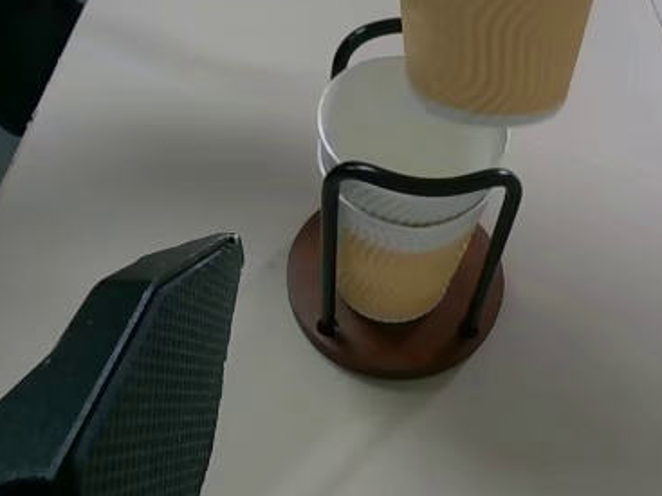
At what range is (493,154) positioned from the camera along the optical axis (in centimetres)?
25.6

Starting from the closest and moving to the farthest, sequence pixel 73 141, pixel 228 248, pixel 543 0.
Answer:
1. pixel 228 248
2. pixel 543 0
3. pixel 73 141

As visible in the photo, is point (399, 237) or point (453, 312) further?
point (453, 312)

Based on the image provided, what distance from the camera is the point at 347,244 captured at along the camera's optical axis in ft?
0.92

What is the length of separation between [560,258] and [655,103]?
0.15 metres

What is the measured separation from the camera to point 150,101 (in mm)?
422

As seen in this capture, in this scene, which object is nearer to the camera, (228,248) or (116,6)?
(228,248)

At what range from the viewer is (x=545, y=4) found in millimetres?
194

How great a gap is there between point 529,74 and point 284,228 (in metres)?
0.19

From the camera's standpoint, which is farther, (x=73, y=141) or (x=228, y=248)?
(x=73, y=141)

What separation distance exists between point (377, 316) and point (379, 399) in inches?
1.44

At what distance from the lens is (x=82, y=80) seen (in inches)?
16.94

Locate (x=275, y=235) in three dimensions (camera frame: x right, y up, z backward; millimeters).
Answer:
(-27, 7, -368)

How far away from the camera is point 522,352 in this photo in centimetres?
33.3

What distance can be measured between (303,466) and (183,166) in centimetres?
17.5

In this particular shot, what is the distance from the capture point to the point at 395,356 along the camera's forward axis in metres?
0.32

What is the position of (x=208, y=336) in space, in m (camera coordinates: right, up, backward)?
(-0.015, -0.011, -0.092)

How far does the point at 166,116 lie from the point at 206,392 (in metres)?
0.35

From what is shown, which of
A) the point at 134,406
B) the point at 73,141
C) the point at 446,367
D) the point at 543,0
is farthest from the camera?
the point at 73,141

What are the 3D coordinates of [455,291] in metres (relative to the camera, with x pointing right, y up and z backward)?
(0.060, -0.021, -0.339)

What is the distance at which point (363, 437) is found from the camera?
0.31 metres

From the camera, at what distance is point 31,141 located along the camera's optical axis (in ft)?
1.32

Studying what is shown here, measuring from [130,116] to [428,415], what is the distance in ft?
0.78
